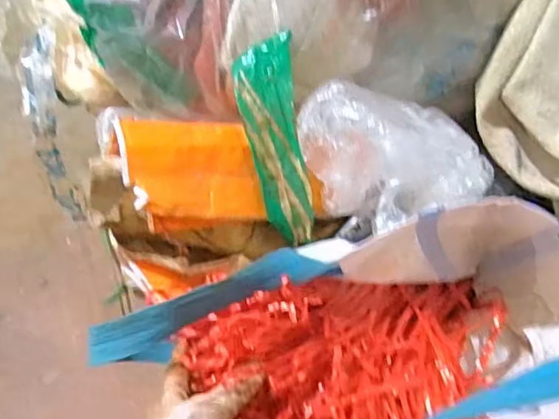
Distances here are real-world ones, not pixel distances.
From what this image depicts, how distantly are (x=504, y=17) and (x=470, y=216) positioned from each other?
18.1cm

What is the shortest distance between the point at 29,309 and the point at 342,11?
1.371 ft

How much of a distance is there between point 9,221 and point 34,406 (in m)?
0.60

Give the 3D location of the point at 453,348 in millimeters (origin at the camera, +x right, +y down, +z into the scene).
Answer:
(124, 100, 407)

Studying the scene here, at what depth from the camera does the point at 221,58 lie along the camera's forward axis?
48.4 centimetres

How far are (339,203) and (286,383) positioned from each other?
0.17 meters

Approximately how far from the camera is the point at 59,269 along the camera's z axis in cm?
60.8

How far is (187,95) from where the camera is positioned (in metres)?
0.52

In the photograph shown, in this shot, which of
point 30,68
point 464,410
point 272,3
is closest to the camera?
point 464,410

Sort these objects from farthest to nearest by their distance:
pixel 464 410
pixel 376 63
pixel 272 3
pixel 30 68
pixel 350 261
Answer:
pixel 30 68, pixel 376 63, pixel 272 3, pixel 350 261, pixel 464 410

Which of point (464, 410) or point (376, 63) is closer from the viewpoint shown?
point (464, 410)

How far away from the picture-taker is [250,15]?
0.47m

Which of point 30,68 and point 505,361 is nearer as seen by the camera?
point 505,361

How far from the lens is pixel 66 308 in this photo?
22.86 inches

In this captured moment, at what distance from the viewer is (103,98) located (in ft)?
2.17

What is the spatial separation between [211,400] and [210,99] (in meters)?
0.28

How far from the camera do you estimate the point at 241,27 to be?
18.60 inches

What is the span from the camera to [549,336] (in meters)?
0.46

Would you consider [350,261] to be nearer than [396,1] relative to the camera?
Yes

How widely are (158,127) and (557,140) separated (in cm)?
34.5

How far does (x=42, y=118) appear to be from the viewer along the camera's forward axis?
2.173ft

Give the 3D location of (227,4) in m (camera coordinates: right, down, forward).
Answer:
(-0.043, -0.170, 0.470)

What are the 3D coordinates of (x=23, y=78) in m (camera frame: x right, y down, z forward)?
(-0.301, -0.154, 0.668)
